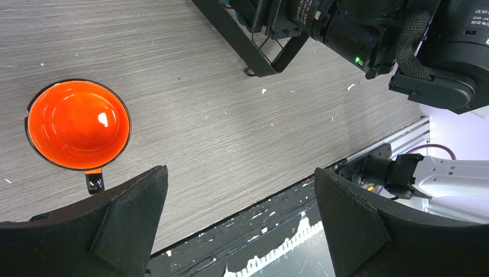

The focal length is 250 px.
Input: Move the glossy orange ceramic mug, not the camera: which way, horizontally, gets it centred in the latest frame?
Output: Right.
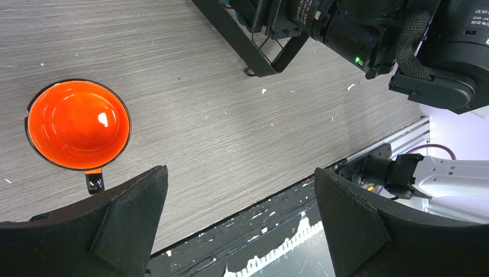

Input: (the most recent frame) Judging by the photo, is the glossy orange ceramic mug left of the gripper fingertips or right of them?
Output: Left.
